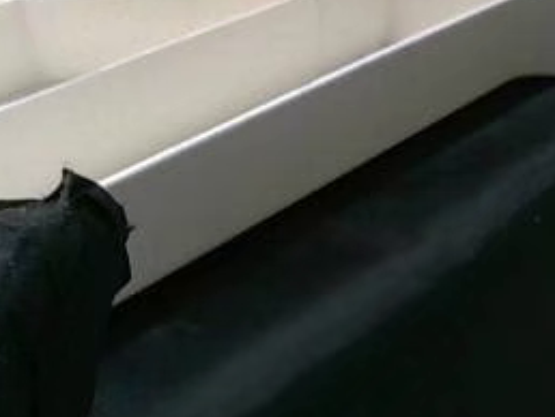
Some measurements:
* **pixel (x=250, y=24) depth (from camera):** 287 mm
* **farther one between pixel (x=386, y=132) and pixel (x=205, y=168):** pixel (x=386, y=132)
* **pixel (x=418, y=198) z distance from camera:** 271 mm
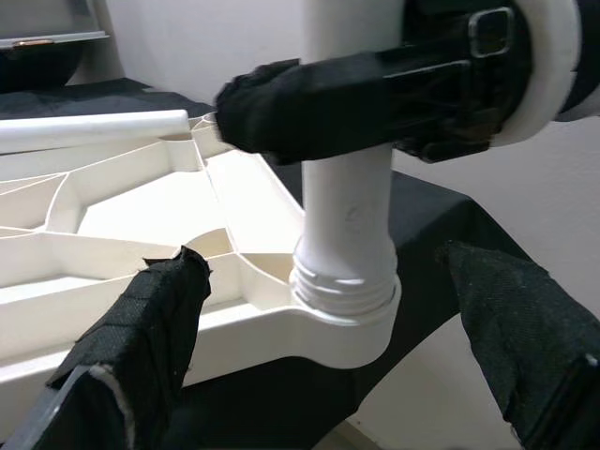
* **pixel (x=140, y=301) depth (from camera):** 75 mm
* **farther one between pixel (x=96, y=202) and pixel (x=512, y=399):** pixel (x=96, y=202)
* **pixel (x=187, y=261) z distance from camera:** 94 mm
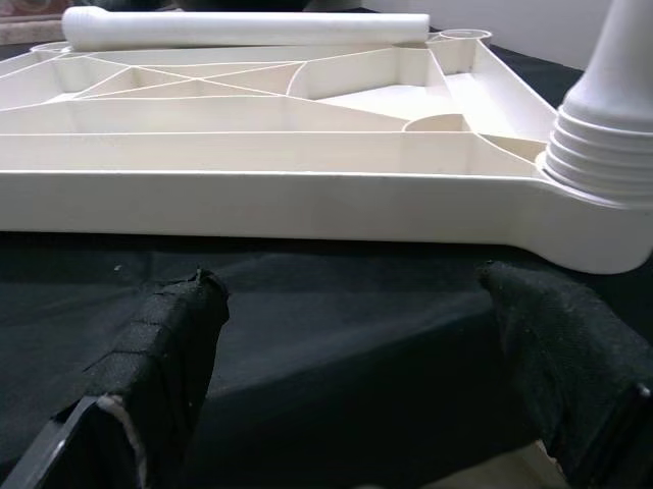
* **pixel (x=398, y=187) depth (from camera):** 167 mm
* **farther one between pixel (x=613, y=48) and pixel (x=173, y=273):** pixel (x=173, y=273)
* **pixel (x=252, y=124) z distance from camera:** 249 mm
